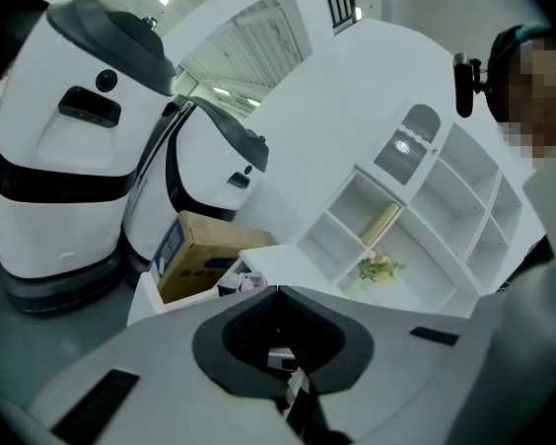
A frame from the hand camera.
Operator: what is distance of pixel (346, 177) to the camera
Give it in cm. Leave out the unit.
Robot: 66.9
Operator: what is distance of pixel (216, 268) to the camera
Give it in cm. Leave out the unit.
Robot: 58.1
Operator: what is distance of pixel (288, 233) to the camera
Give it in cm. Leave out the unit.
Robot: 102.1
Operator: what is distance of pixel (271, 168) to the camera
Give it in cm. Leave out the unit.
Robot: 111.5
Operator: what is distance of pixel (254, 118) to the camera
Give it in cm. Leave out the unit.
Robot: 124.2
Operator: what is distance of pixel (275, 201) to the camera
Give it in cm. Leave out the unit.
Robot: 107.6
